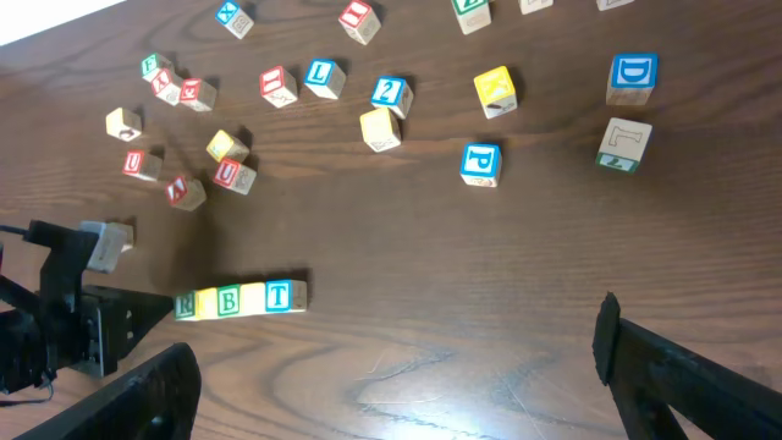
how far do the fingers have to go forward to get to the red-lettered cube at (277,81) ~39.5 cm
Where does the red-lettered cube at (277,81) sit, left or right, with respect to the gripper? Left
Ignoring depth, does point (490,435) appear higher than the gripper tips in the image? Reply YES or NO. NO
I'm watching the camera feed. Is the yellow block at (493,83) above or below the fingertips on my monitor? Above
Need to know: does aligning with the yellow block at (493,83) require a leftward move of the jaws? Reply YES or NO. NO
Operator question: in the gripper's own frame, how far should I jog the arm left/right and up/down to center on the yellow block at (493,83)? Right by 9.2 cm, up by 3.4 cm
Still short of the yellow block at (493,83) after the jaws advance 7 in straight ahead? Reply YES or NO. YES
